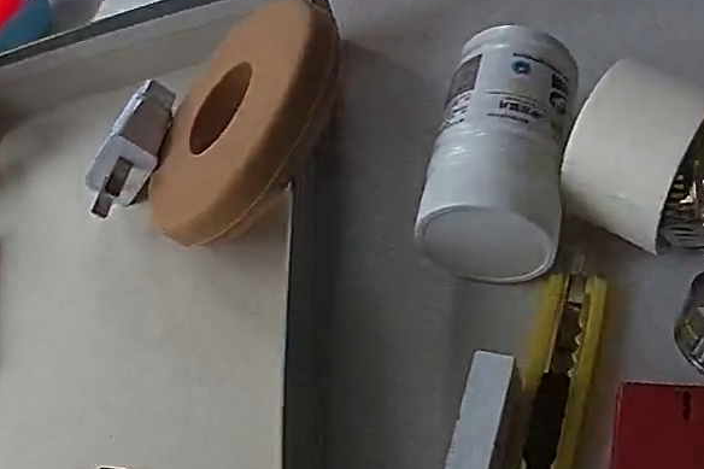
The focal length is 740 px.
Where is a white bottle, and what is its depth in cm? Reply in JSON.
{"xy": [500, 166], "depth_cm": 18.9}
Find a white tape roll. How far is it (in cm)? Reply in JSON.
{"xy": [639, 154], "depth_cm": 17.8}
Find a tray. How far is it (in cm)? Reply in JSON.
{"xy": [308, 408], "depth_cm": 17.6}
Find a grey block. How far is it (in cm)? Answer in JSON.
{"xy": [476, 456], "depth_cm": 16.1}
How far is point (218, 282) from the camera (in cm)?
22.2
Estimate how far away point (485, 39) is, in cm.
21.6
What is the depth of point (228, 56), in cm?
23.1
